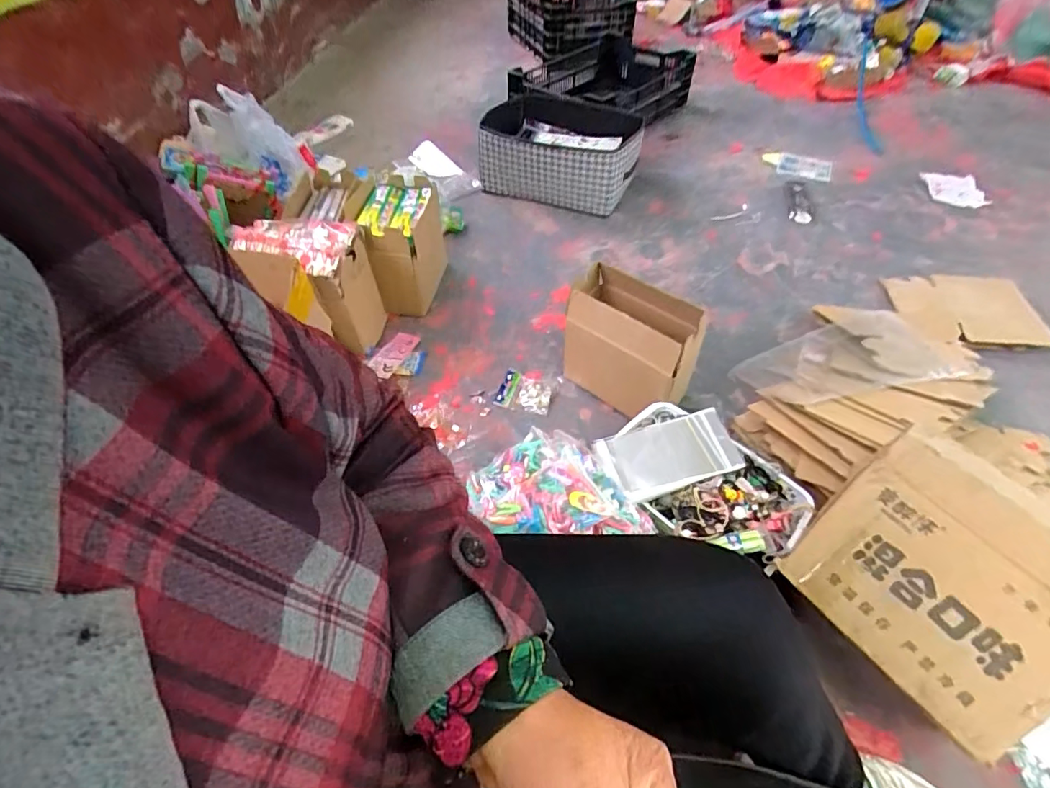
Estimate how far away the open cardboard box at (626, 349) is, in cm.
96.6
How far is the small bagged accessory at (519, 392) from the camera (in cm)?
102.4
